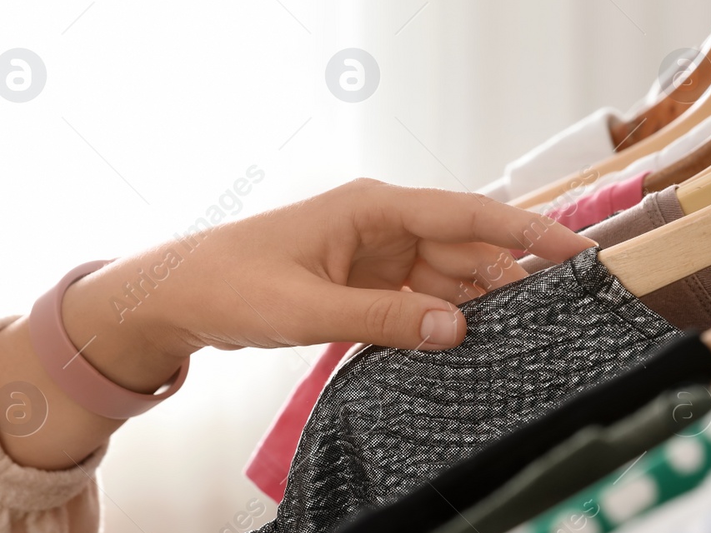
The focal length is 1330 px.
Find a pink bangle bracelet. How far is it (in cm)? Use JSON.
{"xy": [79, 366], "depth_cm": 54.9}
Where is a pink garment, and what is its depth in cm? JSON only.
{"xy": [292, 425], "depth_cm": 57.6}
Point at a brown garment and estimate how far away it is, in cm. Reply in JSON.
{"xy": [693, 289], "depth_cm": 49.8}
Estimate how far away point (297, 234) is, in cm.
53.8
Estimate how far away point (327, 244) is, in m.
0.544
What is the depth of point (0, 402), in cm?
55.8
